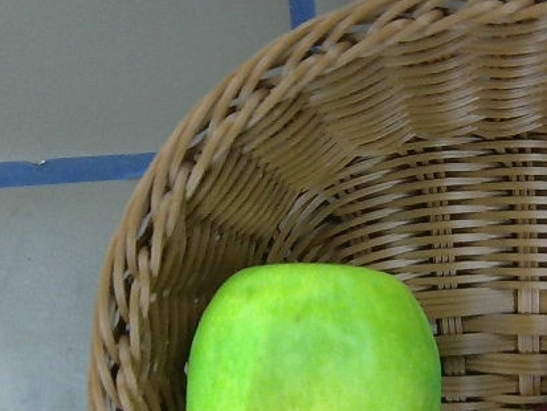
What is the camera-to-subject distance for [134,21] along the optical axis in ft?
0.812

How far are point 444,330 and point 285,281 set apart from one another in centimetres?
8.4

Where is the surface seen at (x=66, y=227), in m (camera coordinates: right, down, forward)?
(-0.081, 0.009, 0.253)

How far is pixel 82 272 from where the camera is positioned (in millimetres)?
254

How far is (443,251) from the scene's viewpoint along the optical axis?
0.232 m

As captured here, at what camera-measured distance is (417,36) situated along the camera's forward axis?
0.596ft

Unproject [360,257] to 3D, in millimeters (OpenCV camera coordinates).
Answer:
(34, 20, 234)

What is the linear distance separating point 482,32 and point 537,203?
0.259 feet

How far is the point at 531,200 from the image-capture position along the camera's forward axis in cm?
23.1

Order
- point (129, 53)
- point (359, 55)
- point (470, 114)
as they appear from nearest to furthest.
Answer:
point (359, 55) → point (470, 114) → point (129, 53)

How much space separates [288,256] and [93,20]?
117 mm

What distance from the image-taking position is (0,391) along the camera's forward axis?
25.9cm

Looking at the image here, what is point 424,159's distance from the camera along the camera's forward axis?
232mm

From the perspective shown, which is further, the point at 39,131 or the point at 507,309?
the point at 39,131

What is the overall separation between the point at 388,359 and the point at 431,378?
2.0cm

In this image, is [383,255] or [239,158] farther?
[383,255]

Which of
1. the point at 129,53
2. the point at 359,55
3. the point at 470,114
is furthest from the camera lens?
the point at 129,53

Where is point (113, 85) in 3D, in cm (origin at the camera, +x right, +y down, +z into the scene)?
(-6.1, -4.6, 24.9)

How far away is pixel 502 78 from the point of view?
0.679 ft

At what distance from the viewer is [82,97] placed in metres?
0.250

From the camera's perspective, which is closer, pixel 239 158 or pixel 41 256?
pixel 239 158

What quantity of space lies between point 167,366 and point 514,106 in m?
0.151

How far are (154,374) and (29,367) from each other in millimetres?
89
